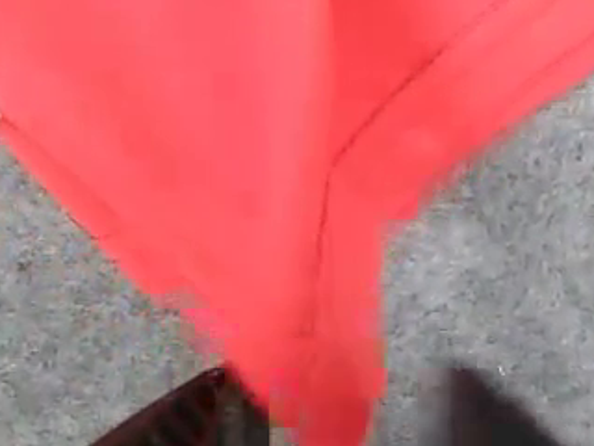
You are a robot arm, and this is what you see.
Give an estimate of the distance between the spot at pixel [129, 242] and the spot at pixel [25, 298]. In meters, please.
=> 0.035 m
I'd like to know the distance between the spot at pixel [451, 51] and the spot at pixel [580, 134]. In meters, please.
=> 0.044 m
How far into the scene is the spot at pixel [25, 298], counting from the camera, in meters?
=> 0.214 m
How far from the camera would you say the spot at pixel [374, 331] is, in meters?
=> 0.216 m
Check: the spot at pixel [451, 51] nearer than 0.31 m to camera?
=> yes
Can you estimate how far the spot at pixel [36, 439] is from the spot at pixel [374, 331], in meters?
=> 0.098 m
